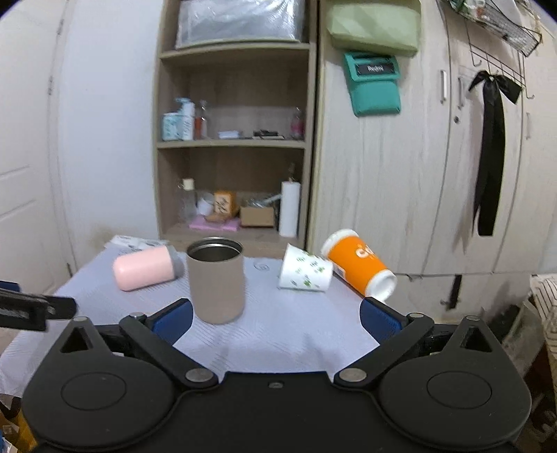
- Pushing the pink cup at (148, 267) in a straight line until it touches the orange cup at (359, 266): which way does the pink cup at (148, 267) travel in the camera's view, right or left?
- Right
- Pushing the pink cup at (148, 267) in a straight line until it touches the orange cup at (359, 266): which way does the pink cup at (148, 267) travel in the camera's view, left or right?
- Right
